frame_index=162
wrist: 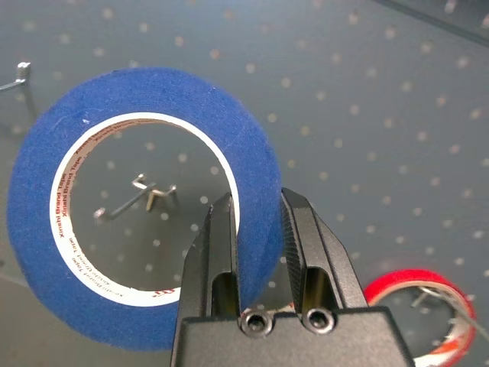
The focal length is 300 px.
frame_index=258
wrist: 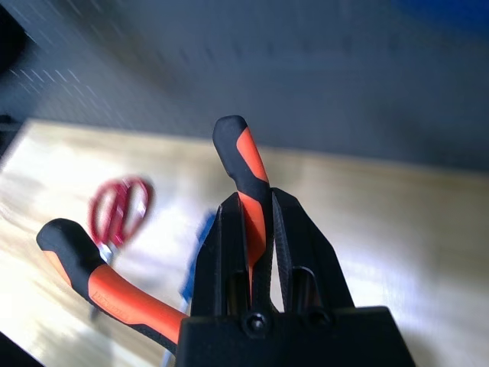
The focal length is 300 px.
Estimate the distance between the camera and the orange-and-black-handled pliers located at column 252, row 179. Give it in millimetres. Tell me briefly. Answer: Close to 116 mm.
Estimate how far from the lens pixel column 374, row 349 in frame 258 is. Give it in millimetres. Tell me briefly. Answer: 60 mm or so.
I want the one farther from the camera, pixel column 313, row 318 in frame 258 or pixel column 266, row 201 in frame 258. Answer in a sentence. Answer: Pixel column 266, row 201 in frame 258, it's more distant.
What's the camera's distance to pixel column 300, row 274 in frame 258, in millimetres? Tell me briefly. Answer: Estimated at 87 mm.
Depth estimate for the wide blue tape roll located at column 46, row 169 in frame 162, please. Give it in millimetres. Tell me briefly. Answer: Estimated at 121 mm.
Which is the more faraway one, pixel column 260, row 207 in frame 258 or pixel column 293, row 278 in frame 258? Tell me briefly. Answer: Pixel column 260, row 207 in frame 258, I'd say.
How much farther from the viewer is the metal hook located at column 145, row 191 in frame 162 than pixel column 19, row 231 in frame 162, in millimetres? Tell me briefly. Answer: Around 130 mm, I think.
